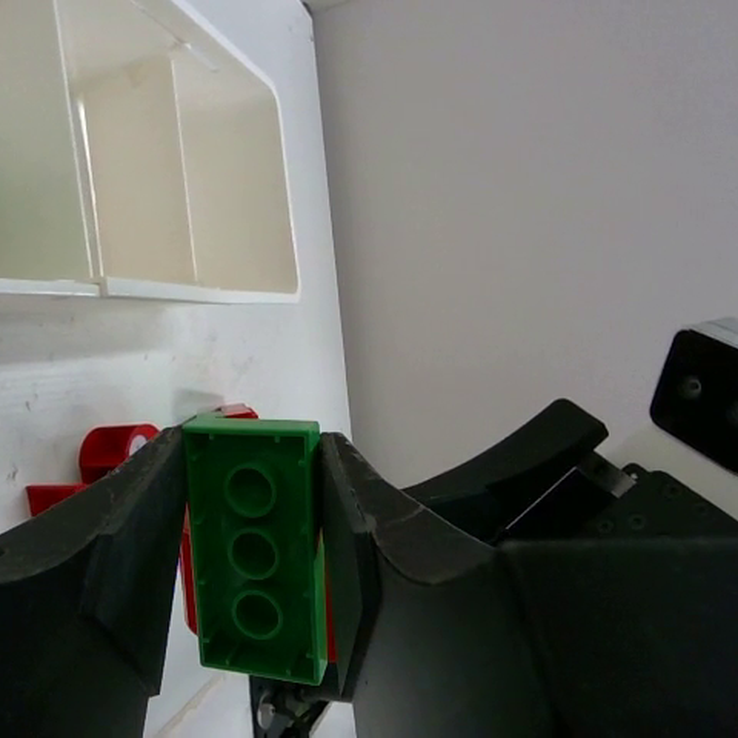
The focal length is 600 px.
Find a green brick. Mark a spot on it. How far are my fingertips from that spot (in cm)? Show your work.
Where the fingertips would meet: at (262, 443), depth ≈ 14.9 cm
Green brick: at (257, 549), depth ≈ 14.3 cm
Ahead = object depth − fingertip depth = 14.3 − 14.9 = -0.6 cm
Right of the fingertips ≈ -0.1 cm
Down from the fingertips ≈ 2.5 cm
Straight-line distance = √(ahead² + right² + down²) = √((-0.6)² + (-0.1)² + 2.5²) = 2.6 cm
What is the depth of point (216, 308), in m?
0.479
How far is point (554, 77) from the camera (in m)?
0.728
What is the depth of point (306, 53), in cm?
76.5
